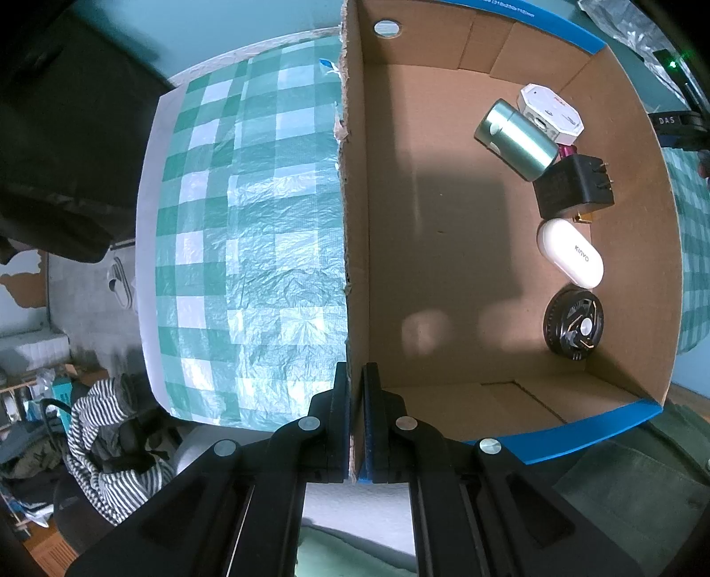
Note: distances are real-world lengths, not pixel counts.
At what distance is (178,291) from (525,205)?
315 mm

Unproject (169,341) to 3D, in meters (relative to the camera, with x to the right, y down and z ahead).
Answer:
(-0.180, 0.043, 0.220)

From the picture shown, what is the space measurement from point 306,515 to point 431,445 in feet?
1.943

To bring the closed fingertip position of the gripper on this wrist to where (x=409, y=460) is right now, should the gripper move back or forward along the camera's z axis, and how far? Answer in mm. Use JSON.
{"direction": "back", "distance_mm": 62}

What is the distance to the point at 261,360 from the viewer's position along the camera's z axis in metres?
0.211

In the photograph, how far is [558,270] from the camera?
185 millimetres

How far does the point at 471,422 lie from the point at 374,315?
0.335ft

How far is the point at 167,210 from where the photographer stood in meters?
0.212

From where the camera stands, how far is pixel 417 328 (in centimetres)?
19.9

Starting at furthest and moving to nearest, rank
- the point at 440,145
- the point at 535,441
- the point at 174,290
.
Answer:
the point at 174,290 > the point at 440,145 > the point at 535,441

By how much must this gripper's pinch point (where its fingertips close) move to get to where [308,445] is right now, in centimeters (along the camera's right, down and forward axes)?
(-1.3, 1.0, -5.7)

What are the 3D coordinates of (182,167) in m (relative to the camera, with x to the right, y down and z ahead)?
(-0.169, -0.129, 0.208)

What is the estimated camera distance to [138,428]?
1.972ft

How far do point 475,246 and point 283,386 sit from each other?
189 millimetres

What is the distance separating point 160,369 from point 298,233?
0.201 meters

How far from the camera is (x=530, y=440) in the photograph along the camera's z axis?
10.2cm

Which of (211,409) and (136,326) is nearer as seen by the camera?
(211,409)

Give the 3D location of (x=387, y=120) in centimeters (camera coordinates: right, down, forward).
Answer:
(2.8, -14.7, 18.9)

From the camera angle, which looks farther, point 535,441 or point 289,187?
point 289,187

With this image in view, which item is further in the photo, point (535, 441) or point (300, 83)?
point (300, 83)

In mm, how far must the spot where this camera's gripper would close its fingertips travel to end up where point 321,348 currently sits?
79

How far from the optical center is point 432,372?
20.0 cm

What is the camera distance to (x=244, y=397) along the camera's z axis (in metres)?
0.215

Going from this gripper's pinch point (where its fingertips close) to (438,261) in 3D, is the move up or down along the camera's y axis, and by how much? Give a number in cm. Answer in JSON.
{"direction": "up", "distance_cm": 6.3}

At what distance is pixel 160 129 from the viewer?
208 millimetres

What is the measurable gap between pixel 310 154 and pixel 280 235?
7.1cm

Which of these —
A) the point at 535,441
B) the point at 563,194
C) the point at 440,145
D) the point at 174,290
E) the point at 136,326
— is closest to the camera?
the point at 535,441
